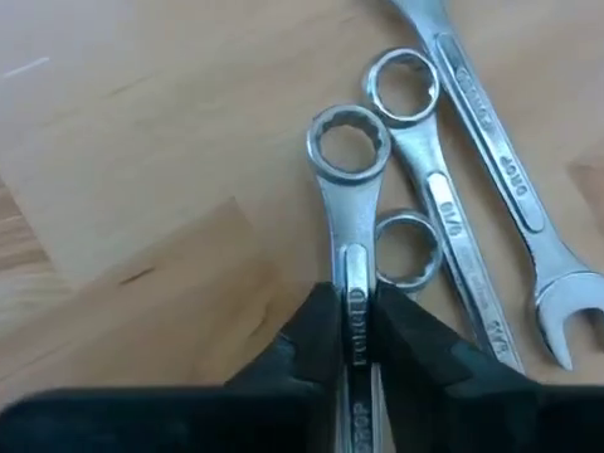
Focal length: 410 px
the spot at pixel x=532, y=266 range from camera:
8.6 cm.
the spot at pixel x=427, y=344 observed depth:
6.6 cm.
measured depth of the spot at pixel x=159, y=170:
8.6 cm.
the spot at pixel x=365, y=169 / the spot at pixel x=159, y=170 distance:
4.3 cm.
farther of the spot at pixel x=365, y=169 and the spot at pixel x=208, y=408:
The spot at pixel x=365, y=169.
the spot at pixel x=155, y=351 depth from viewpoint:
8.3 cm.
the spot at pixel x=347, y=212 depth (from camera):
8.5 cm.
